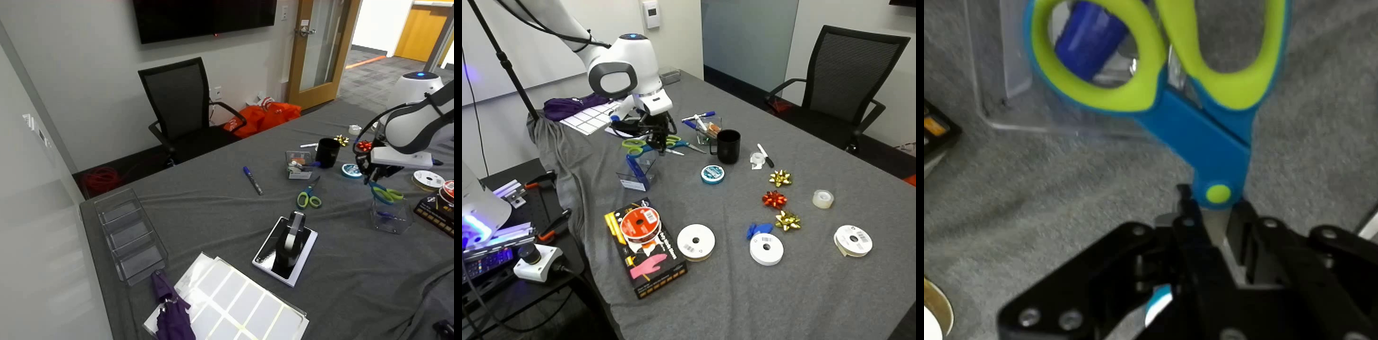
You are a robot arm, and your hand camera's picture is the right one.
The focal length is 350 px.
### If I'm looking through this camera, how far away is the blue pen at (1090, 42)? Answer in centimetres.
Maybe 17.3 centimetres.

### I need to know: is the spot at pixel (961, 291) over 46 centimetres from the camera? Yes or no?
No

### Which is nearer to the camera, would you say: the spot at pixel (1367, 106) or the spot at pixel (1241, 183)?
The spot at pixel (1241, 183) is nearer the lens.

